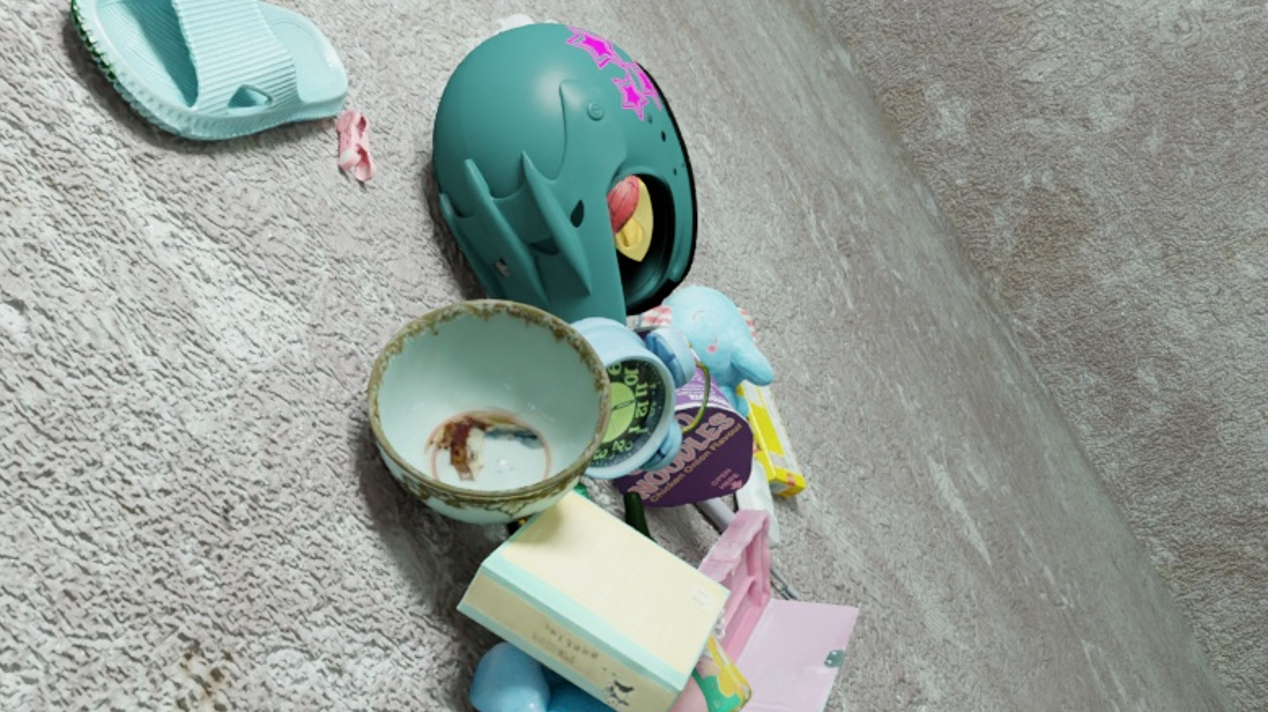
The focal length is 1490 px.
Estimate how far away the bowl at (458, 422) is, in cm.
99.4
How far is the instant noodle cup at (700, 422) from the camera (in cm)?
128.0
